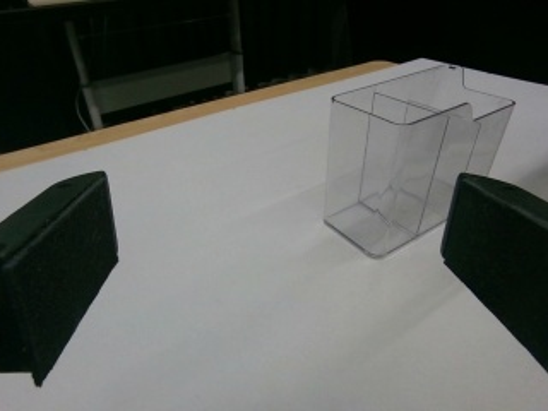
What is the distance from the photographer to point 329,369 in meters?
0.202

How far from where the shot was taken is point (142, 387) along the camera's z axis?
19.4cm

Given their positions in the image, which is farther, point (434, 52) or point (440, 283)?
point (434, 52)

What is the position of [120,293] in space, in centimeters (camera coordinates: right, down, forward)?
(-10.5, 6.1, 24.9)

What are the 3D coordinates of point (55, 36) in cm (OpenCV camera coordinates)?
(-95.2, -73.6, 156.0)

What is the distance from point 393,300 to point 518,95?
46.2cm

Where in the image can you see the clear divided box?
(411,158)

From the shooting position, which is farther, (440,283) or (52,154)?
(52,154)

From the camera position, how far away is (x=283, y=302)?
0.241 metres

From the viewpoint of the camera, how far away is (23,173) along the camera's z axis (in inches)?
15.20

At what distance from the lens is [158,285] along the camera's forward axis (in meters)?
0.255

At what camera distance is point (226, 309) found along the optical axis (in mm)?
237

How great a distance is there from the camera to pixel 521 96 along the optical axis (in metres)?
0.540

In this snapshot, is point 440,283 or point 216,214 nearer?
point 440,283

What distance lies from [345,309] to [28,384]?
0.187 m

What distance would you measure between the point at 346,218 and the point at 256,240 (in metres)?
0.072

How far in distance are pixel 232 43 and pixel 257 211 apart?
1694 mm

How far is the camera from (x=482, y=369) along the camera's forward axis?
0.659 ft
